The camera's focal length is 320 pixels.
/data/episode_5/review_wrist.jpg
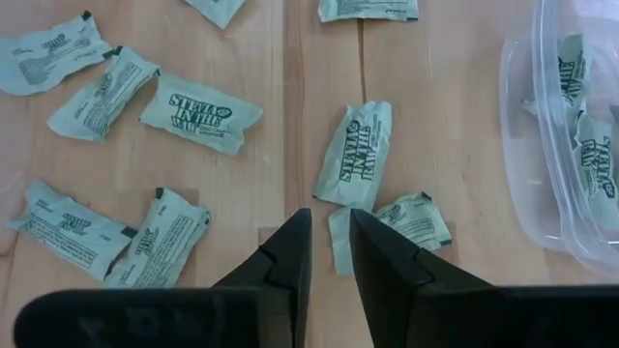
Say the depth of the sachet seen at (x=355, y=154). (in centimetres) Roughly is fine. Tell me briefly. 16 centimetres.
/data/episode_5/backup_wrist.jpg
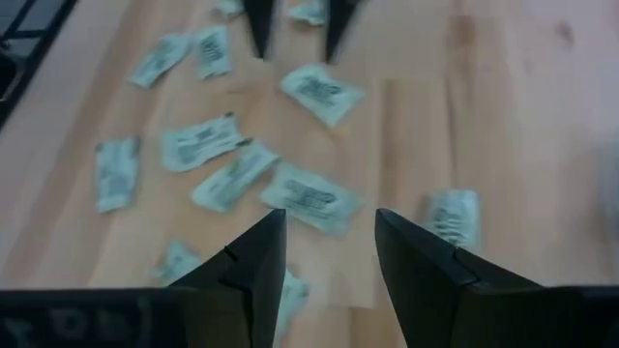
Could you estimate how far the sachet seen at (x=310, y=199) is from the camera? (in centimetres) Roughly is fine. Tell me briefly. 19 centimetres or so.
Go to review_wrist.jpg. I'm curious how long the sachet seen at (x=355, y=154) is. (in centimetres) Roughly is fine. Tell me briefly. 6 centimetres, roughly.
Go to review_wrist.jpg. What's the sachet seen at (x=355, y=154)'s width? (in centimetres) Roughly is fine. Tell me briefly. Around 3 centimetres, I'd say.
